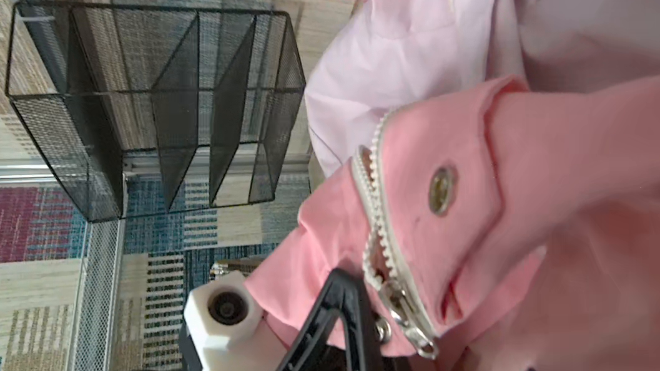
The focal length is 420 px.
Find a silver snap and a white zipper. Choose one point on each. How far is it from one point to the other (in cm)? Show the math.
Silver snap: pixel (441, 191), depth ≈ 11.3 cm
White zipper: pixel (391, 282), depth ≈ 13.7 cm
Gap in the image plane ≈ 3.1 cm
Depth gap = 13.7 - 11.3 = 2.4 cm
Straight-line distance = √(gap in the image plane² + depth gap²) = √(3.1² + 2.4²) = 3.9 cm
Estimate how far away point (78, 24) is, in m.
0.504
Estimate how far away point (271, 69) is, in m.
0.646
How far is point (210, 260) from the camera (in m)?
0.808
